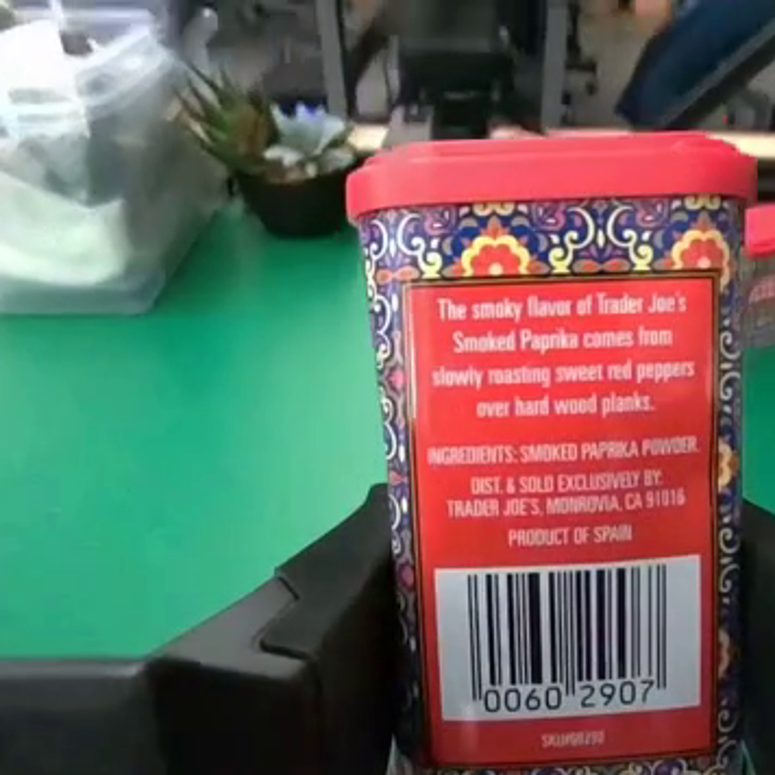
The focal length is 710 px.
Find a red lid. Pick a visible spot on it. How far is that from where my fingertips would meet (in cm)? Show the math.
Where the fingertips would meet: pixel (551, 523), depth ≈ 11.0 cm
Red lid: pixel (549, 175), depth ≈ 7.2 cm
Ahead = object depth - fingertip depth = 7.2 - 11.0 = -3.8 cm
Right of the fingertips ≈ -0.4 cm
Down from the fingertips ≈ -4.2 cm
Distance = sqrt(ahead^2 + right^2 + down^2) = sqrt((-3.8)^2 + (-0.4)^2 + (-4.2)^2) = 5.7 cm
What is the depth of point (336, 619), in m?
0.065
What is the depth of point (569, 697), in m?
0.077
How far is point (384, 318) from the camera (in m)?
0.078
